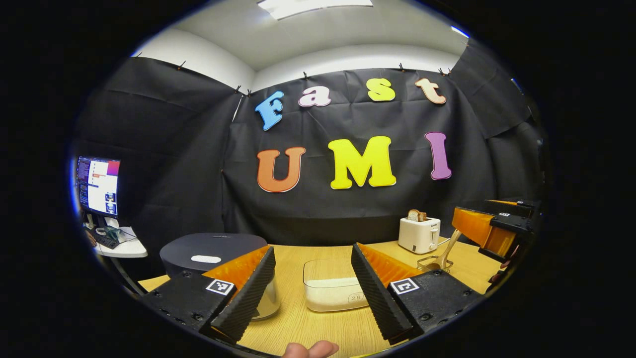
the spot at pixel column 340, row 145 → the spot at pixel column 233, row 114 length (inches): 33.6
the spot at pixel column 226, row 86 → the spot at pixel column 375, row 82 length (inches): 42.5
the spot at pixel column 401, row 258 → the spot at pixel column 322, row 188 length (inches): 21.0
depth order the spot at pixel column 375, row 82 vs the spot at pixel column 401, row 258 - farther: spot at pixel column 375, row 82
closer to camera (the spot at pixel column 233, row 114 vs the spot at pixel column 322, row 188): spot at pixel column 322, row 188
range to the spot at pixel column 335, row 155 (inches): 31.7
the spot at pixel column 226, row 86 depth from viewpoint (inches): 33.6
